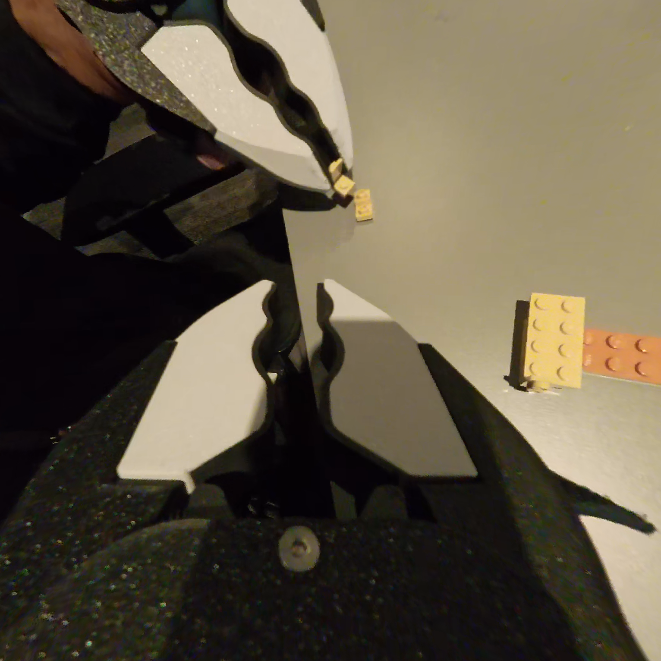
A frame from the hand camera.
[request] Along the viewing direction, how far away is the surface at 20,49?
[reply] That's 16.1 cm.
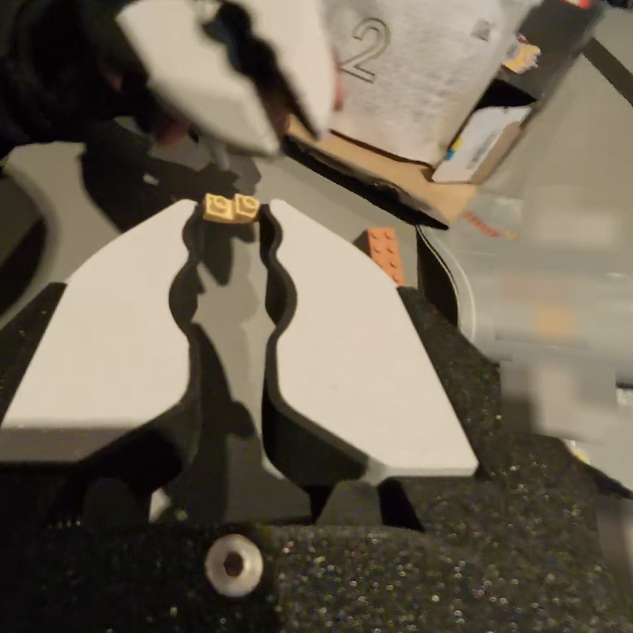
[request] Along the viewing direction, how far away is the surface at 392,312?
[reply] That's 9.3 cm.
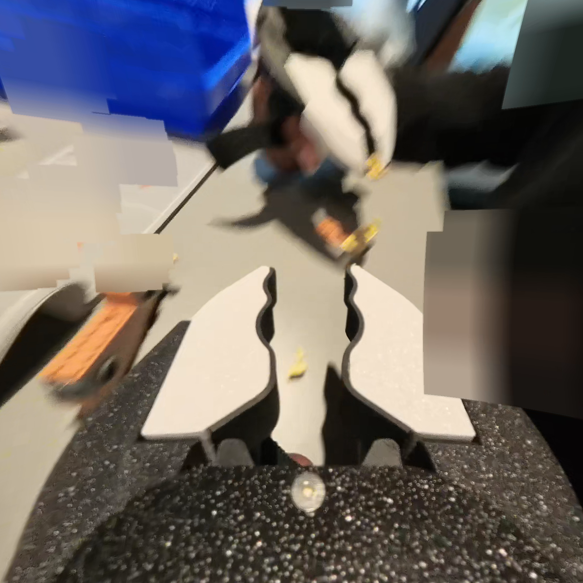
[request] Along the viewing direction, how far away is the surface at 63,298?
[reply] That's 18.5 cm.
